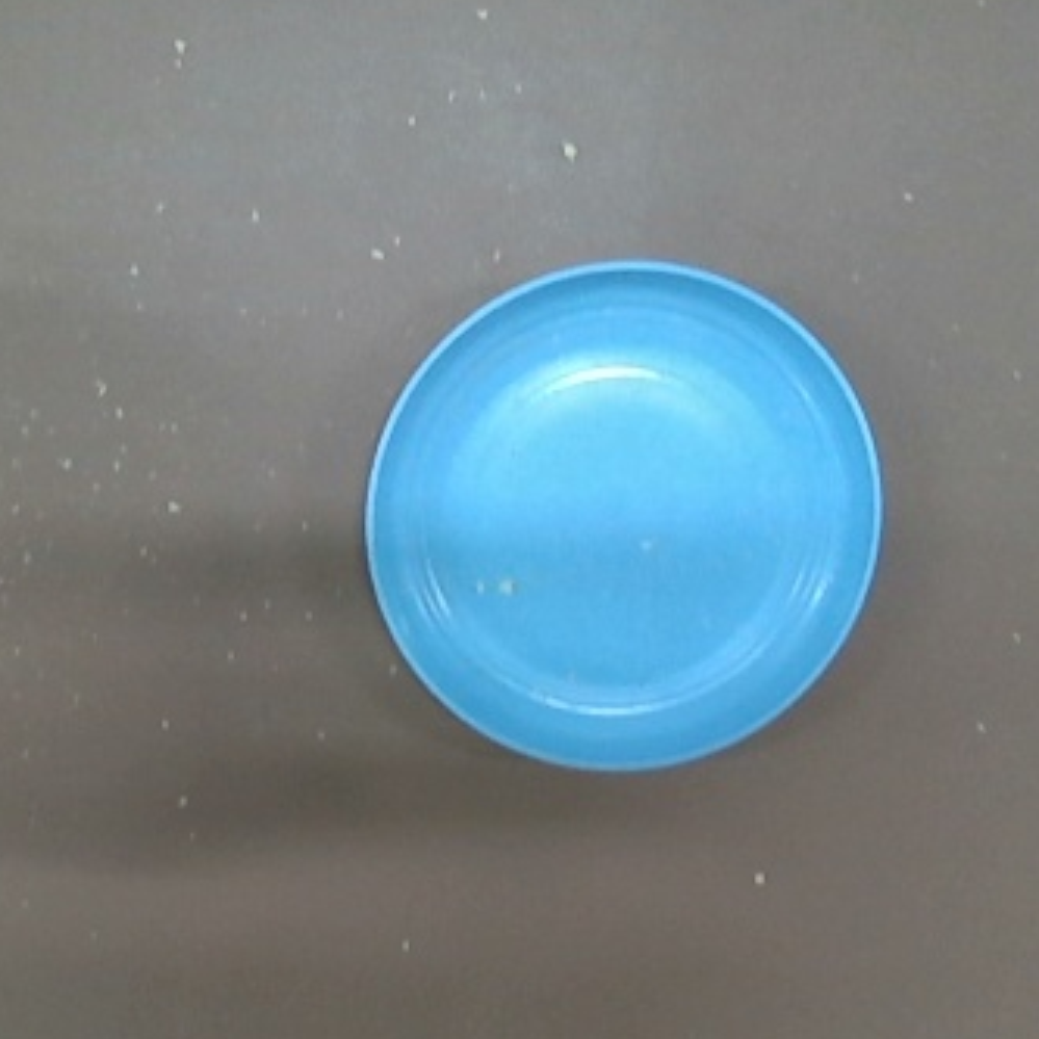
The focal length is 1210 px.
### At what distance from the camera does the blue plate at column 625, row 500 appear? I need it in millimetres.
483 mm

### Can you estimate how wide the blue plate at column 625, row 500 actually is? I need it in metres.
0.197 m

